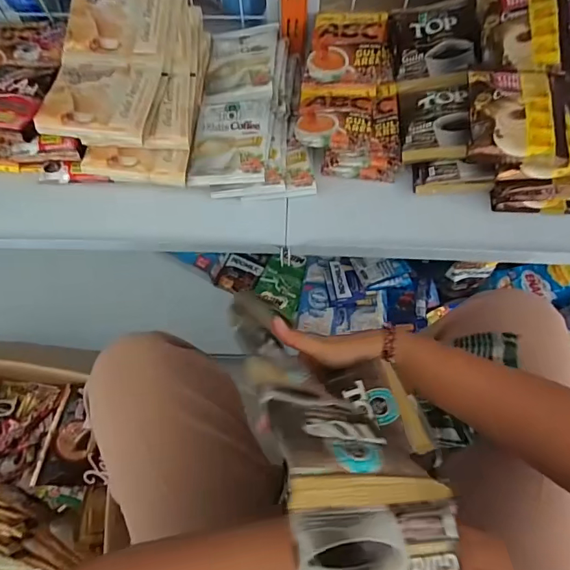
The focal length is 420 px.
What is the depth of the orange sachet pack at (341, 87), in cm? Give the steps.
Endpoints: (348, 12), (347, 177)
Real span ≈ 19.2 cm
Span in pixels = √((348 − 347)² + (177 − 12)²) = 165 px
Distance from the camera = focal length × real span / span in pixels = 420 × 19.2 / 165 = 48.9 cm
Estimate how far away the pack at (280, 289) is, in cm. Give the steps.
Endpoints: (305, 258), (292, 324)
Real span ≈ 13.3 cm
Span in pixels = √((305 − 292)² + (324 − 258)²) = 67 px
Distance from the camera = focal length × real span / span in pixels = 420 × 13.3 / 67 = 83.4 cm
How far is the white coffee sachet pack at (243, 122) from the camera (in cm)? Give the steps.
Endpoints: (252, 27), (252, 196)
Real span ≈ 19.8 cm
Span in pixels = 196 − 27 = 169 px
Distance from the camera = focal length × real span / span in pixels = 420 × 19.8 / 169 = 49.2 cm
